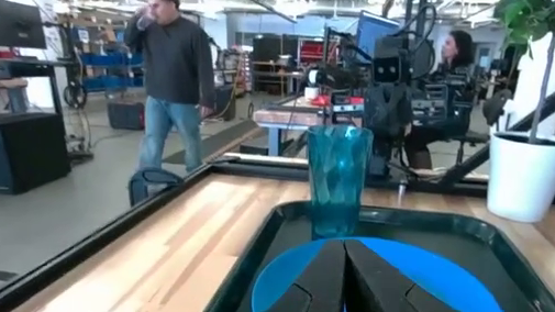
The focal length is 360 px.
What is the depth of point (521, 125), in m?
0.68
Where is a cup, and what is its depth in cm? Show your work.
Pixel: (339, 142)
Edge pixels: (309, 182), (364, 182)
Size in the image = 364 − 309 = 55 px
True size ≈ 8.0 cm
Depth = focal length × true size ÷ size in the image = 360 × 8.0 ÷ 55 = 52.4 cm
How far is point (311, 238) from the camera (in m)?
0.53
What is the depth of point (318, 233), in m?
0.55
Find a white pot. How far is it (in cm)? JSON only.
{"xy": [529, 167], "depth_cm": 57.9}
